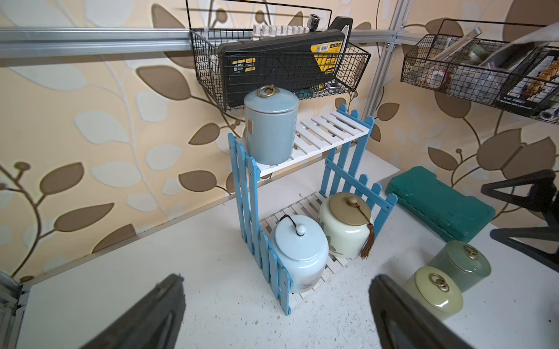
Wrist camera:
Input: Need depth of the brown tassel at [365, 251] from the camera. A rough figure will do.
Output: Estimated at 18 inches.
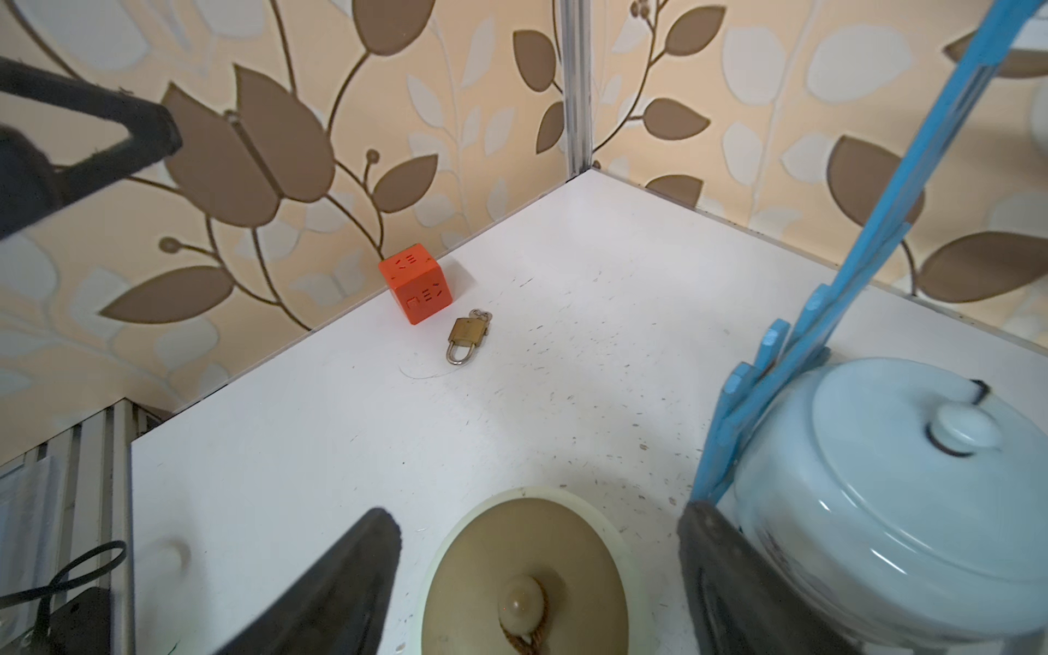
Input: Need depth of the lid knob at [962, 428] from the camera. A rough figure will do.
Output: Estimated at 6 inches.
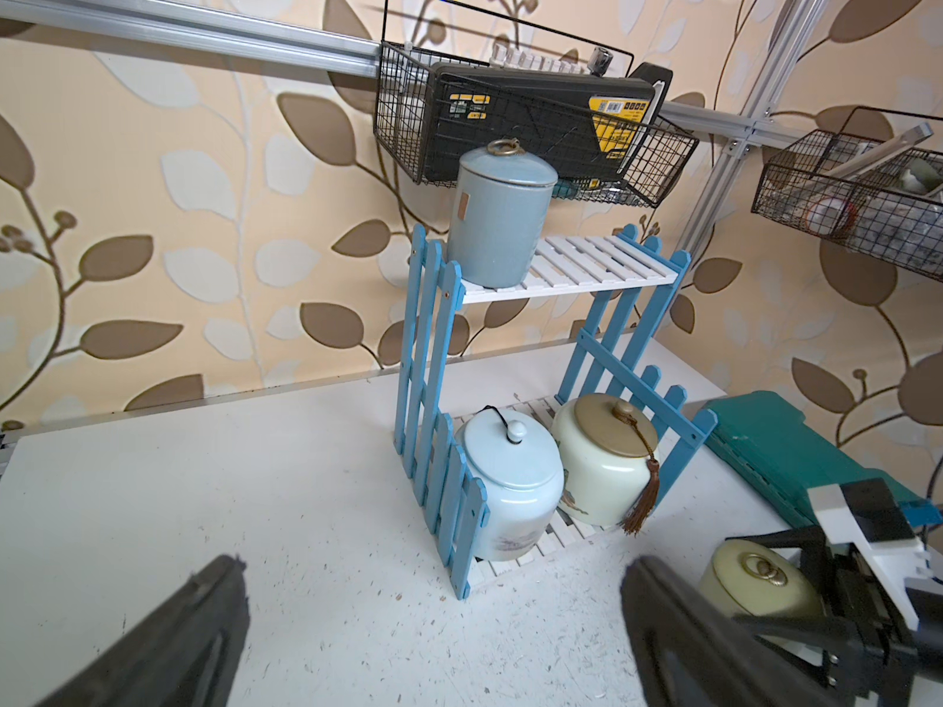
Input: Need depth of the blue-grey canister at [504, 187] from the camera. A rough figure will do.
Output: Estimated at 11 inches.
